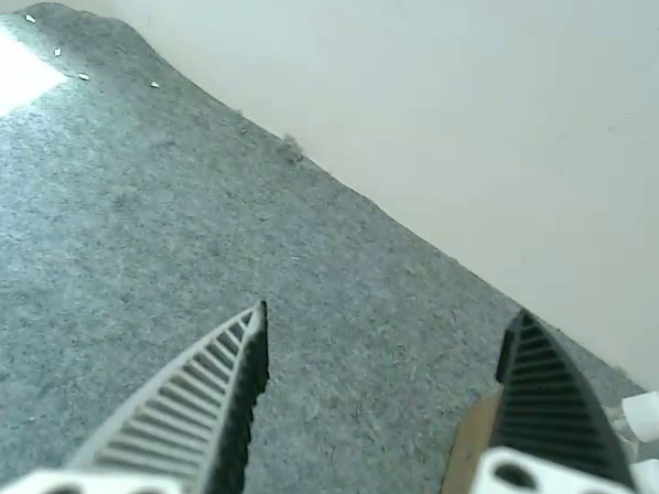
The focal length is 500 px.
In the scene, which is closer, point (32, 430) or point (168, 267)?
point (32, 430)

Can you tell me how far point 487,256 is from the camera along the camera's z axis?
50.2 centimetres

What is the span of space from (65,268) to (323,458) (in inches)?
7.24

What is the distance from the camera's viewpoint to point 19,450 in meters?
0.220

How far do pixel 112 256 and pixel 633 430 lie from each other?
308 millimetres

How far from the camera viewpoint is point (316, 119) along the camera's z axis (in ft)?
1.686

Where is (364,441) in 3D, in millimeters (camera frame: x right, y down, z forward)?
(20, 114, 293)

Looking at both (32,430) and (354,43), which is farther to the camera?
(354,43)

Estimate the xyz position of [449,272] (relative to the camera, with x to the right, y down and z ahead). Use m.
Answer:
(0.106, 0.023, 0.443)

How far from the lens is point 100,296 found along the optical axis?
11.33 inches

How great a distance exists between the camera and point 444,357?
370mm

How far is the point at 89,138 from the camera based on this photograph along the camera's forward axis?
1.227ft

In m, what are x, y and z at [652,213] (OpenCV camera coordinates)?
(0.269, -0.028, 0.418)

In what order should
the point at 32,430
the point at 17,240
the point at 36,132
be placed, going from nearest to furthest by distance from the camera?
the point at 32,430
the point at 17,240
the point at 36,132

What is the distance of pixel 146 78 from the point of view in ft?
1.500

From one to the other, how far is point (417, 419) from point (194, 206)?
0.709ft

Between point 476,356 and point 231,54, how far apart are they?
38.1 centimetres

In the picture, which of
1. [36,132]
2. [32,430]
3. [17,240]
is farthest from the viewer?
[36,132]

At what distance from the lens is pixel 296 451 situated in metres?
0.271

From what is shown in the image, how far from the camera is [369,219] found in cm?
45.1

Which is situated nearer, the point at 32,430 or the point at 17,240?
the point at 32,430

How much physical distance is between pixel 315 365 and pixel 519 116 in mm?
276

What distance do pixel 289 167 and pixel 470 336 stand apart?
0.216m
